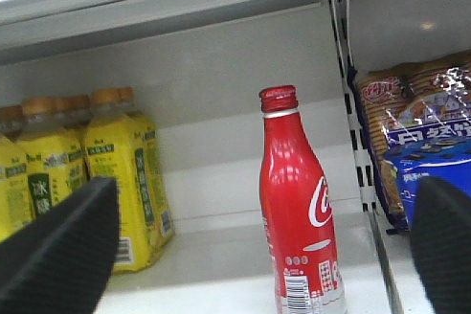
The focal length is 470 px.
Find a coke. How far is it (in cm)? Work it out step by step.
Location: (298, 213)
Edge pixels: (264, 218), (330, 207)
Size in the image = √((330 - 264)² + (218 - 207)²) = 67 px
Actual size ≈ 5.0 cm
Distance from the camera = focal length · actual size / size in the image = 470 · 5.0 / 67 = 35.1 cm
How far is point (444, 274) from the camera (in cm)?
10.2
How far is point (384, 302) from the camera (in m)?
0.392
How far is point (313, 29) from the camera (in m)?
0.630
